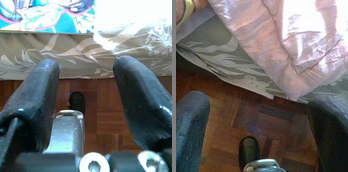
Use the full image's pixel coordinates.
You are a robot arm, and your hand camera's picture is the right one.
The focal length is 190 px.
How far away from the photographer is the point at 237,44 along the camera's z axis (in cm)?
25.7

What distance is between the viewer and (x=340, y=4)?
242mm

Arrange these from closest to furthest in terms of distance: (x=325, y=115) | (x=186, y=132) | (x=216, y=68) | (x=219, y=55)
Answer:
(x=186, y=132)
(x=325, y=115)
(x=219, y=55)
(x=216, y=68)

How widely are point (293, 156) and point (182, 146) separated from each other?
671 millimetres

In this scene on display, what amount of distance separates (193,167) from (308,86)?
0.24 meters

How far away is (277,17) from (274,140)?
51.8 cm

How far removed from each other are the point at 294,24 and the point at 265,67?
0.07 m

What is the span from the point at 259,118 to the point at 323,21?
475 millimetres

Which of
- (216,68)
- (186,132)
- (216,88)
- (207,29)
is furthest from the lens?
(216,88)

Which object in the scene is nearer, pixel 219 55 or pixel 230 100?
pixel 219 55

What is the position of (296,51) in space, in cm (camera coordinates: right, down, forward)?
(4.3, -4.4, 25.0)

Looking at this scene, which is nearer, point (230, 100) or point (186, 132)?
point (186, 132)

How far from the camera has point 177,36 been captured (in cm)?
24.2

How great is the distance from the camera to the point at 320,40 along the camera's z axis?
24.7cm

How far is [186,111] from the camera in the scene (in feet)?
0.24

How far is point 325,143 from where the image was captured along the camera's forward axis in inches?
3.37

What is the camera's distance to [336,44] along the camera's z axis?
0.832 ft

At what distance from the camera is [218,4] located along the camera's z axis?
0.21m

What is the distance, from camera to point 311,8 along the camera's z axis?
0.772 feet

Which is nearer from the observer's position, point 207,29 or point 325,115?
point 325,115

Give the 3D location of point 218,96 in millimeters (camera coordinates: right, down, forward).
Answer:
(-155, 36, 653)

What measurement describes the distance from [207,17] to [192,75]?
1.491 feet

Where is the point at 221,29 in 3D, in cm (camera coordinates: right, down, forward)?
(-5.2, -7.2, 24.3)
